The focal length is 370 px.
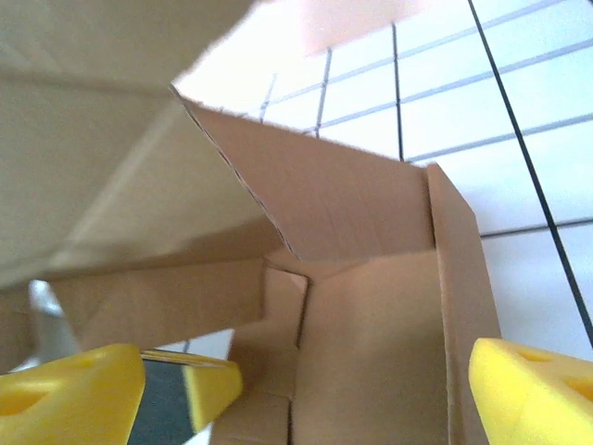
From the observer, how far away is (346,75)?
1.654 ft

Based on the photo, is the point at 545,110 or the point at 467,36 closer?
the point at 545,110

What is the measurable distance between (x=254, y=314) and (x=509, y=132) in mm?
267

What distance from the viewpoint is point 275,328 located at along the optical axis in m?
0.282

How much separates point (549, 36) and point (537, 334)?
0.319m

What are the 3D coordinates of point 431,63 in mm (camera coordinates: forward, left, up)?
(432, -160, 193)

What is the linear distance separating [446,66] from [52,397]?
46.3cm

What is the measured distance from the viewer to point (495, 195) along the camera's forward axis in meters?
0.286

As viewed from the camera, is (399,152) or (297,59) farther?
(297,59)

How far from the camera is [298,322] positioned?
29.1cm

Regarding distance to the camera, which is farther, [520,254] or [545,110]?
[545,110]

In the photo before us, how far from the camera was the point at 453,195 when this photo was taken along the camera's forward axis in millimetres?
216

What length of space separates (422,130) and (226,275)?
0.246 m

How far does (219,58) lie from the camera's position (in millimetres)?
615

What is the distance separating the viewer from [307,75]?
55.6 centimetres

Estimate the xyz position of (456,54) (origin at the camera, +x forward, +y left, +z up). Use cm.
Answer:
(42.1, -18.6, 20.0)

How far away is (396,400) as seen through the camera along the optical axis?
0.222 m
